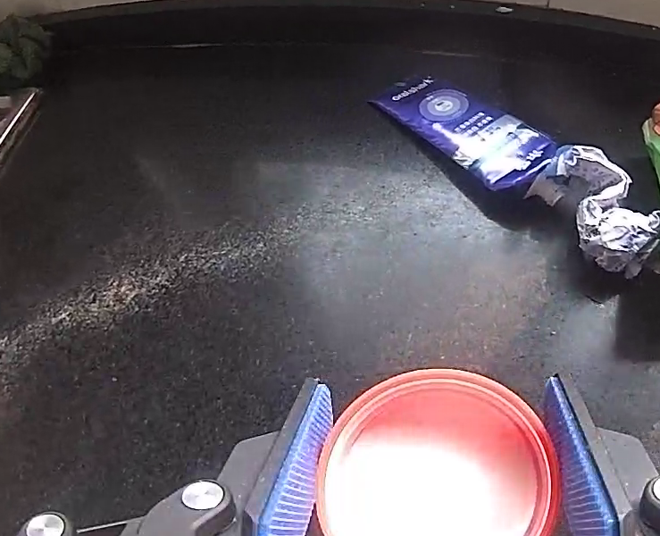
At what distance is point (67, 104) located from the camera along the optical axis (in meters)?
0.44

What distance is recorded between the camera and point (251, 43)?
43.2 cm

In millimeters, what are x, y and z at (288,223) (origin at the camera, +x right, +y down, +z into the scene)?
(-25, -26, 330)

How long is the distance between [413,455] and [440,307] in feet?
0.58

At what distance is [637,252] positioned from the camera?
25.4 cm

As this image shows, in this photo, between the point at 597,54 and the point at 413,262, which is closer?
the point at 413,262

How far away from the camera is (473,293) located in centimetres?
28.7

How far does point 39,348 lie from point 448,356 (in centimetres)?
25.1

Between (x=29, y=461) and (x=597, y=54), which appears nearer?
(x=29, y=461)

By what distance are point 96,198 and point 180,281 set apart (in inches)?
4.33

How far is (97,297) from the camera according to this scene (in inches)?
12.78

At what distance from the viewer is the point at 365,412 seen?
0.386 feet

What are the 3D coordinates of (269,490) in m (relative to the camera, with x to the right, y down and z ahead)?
(-0.011, 0.037, 0.085)

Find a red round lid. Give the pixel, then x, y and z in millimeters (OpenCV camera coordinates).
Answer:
(439, 531), at (22, 58, 108)

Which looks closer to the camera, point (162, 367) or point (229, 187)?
point (162, 367)

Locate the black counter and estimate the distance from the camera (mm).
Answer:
[162,299], 317 mm

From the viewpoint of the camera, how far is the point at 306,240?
0.32 metres

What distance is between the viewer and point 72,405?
290 mm

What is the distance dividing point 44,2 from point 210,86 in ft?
0.76

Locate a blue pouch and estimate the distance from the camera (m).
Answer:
(462, 134), 0.325 m
